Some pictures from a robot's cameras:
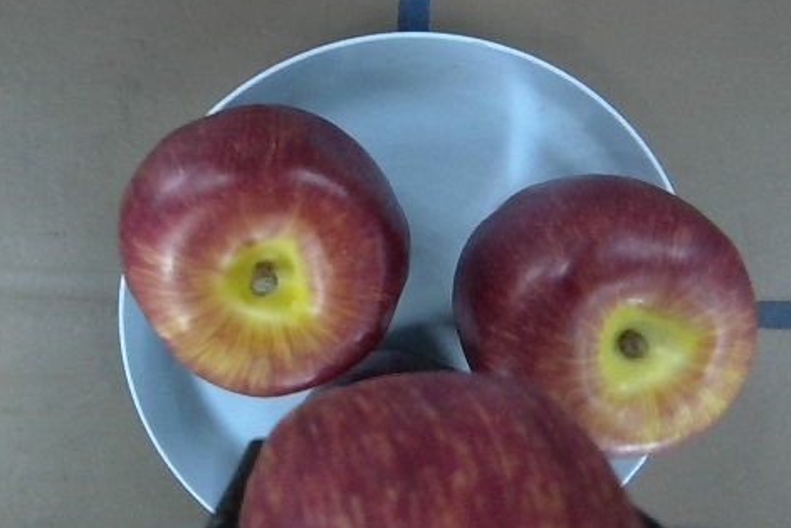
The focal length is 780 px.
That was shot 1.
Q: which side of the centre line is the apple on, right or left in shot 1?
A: Left.
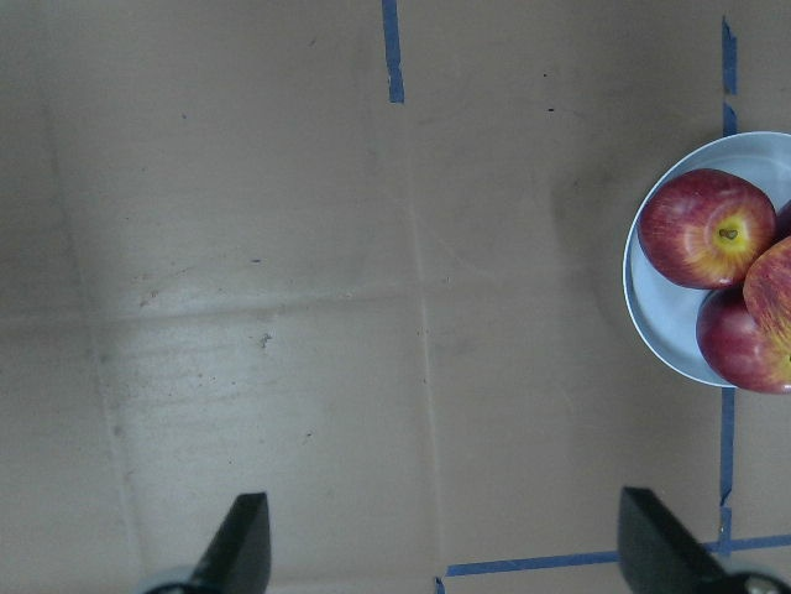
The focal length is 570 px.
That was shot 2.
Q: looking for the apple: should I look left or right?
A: Right.
